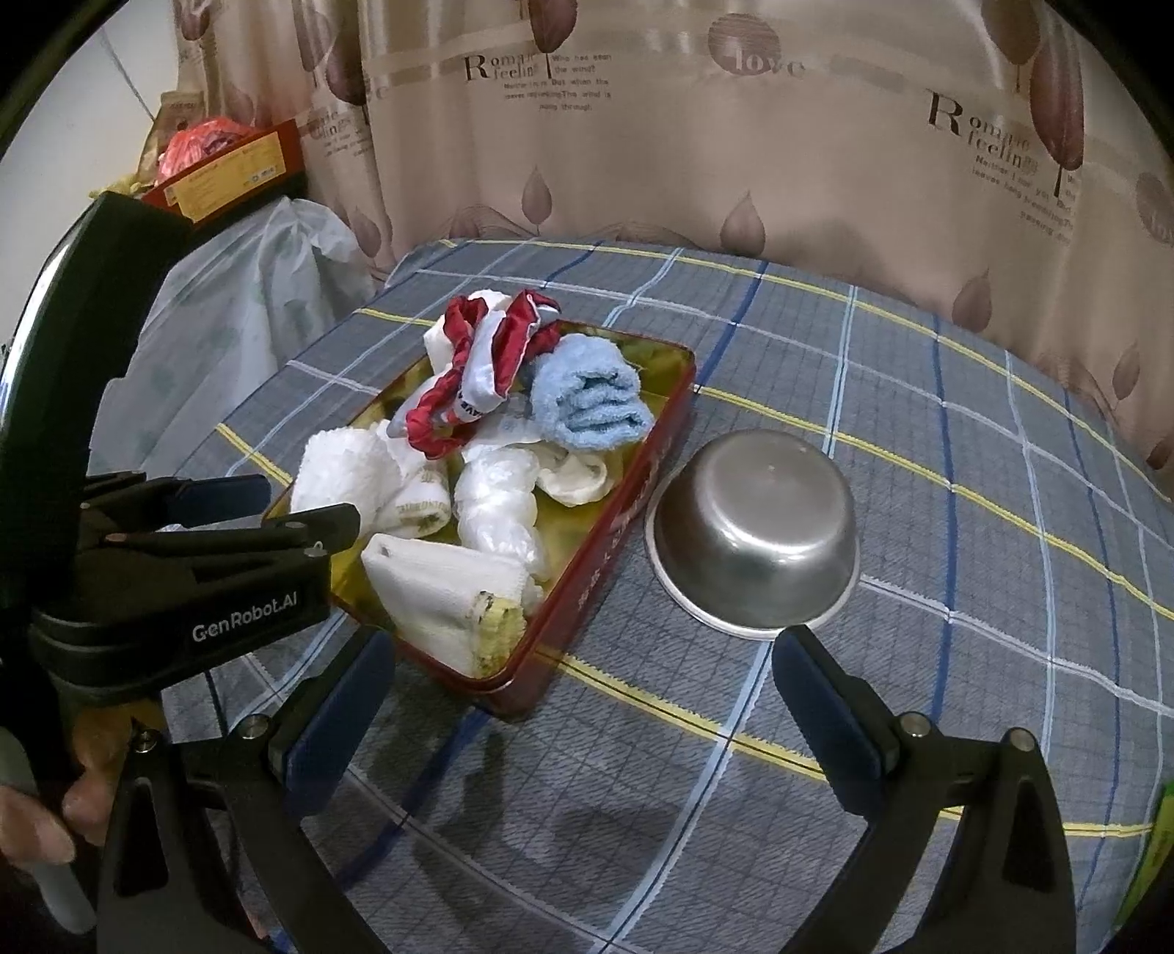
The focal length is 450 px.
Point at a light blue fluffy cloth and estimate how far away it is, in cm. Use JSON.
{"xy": [585, 392], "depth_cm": 21.6}
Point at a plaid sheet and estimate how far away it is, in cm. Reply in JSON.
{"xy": [662, 806], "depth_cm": 15.5}
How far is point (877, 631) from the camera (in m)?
0.193
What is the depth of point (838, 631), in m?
0.198
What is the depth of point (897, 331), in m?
0.358
